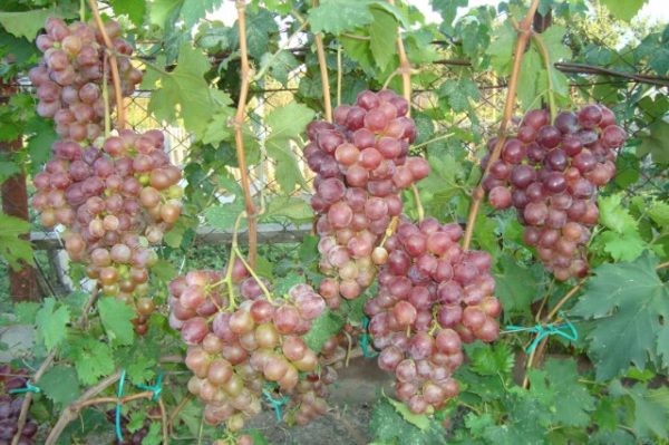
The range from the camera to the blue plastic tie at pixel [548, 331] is 48 in.
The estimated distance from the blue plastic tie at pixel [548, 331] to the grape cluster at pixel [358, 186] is 15 in.
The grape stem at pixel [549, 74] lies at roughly 41 in from the camera.
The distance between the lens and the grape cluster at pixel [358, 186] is 38 in.
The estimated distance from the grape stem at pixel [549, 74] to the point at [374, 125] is 9 in.
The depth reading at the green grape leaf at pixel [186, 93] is 48 in.
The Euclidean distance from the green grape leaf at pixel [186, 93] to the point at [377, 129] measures 14 in.
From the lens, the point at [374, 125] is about 38 in away.
